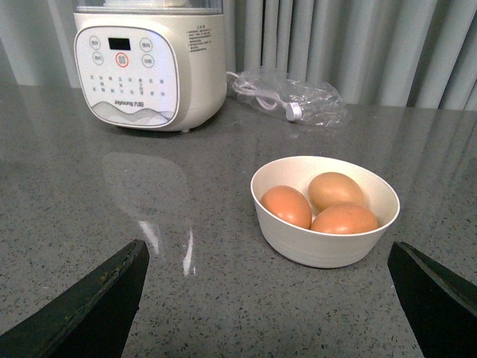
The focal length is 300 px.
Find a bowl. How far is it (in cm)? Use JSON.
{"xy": [308, 247], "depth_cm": 20.9}
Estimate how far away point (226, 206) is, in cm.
29.9
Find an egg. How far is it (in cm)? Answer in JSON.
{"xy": [282, 201], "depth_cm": 23.7}
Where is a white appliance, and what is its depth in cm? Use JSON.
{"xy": [150, 56], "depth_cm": 37.3}
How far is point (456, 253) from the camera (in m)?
0.245
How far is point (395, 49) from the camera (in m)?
0.587
